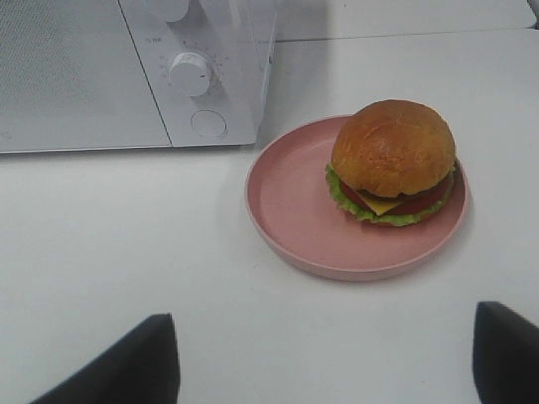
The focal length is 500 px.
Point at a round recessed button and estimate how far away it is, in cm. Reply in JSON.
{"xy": [208, 123], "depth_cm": 50.8}
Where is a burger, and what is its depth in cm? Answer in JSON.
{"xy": [391, 166], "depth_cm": 39.3}
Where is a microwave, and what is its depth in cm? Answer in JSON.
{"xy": [106, 70], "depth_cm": 46.5}
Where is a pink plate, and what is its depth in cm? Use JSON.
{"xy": [319, 237], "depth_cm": 44.9}
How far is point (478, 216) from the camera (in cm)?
46.5
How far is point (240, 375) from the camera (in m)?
0.374
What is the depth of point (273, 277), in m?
0.431
